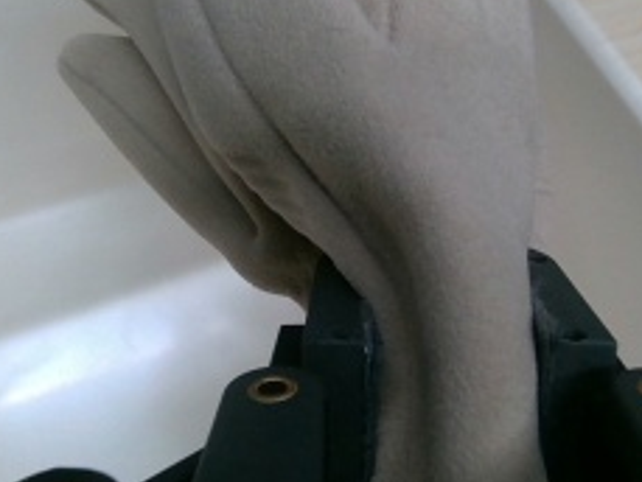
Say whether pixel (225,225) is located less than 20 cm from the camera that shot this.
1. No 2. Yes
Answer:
2
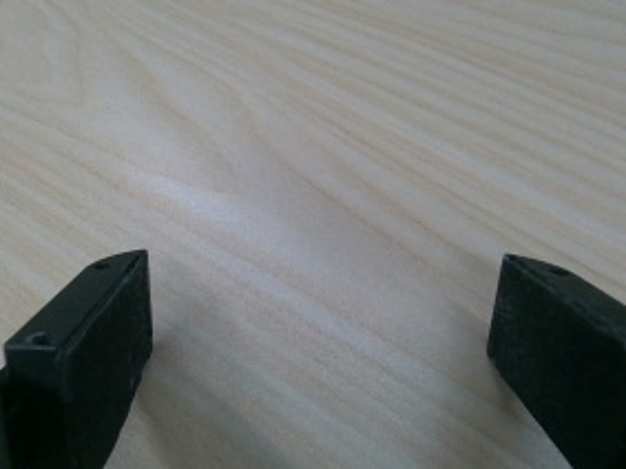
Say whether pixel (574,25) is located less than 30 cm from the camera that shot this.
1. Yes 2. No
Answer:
1
